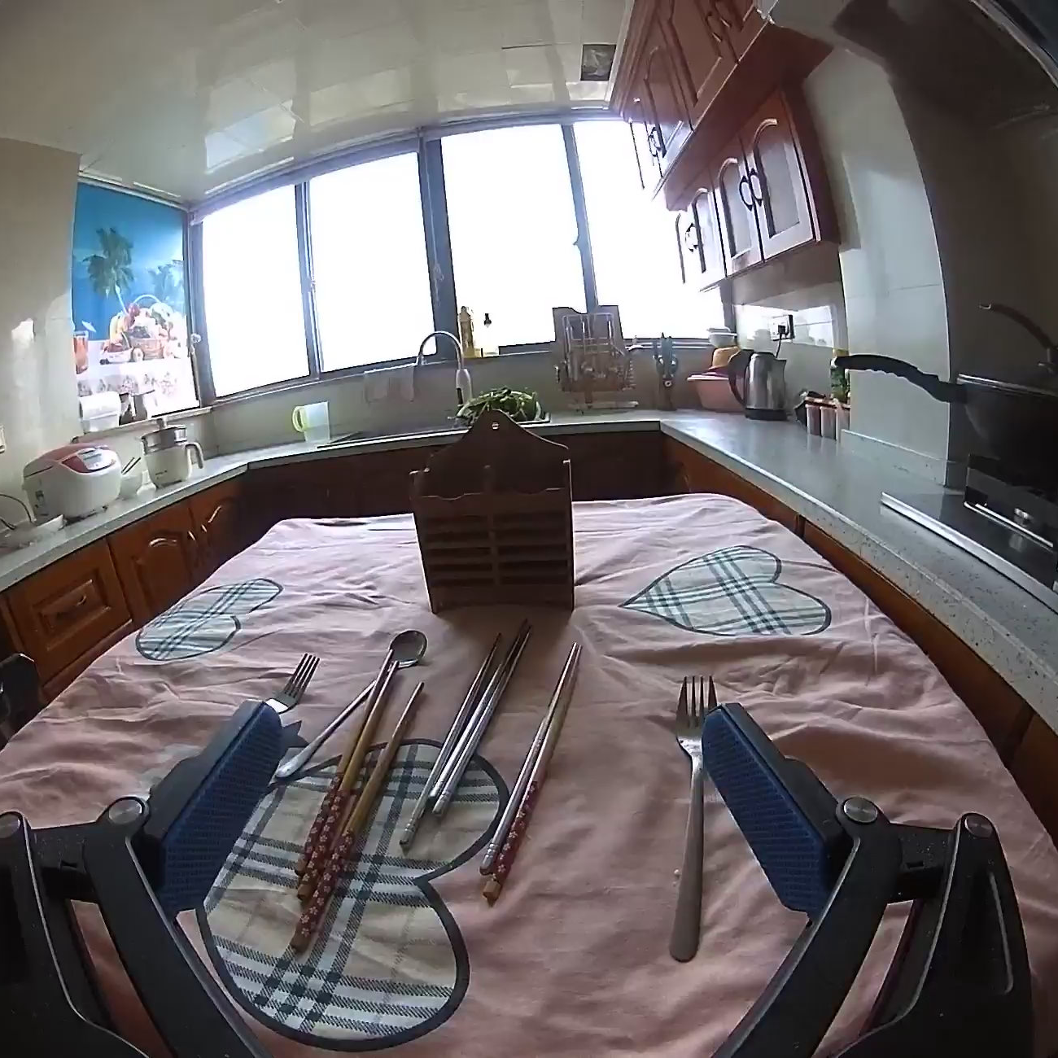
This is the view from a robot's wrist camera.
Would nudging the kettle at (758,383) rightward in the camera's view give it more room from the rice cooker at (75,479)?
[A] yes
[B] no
[A] yes
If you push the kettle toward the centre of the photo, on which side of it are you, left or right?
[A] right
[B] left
[A] right
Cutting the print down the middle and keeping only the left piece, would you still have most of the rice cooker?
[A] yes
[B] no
[A] yes
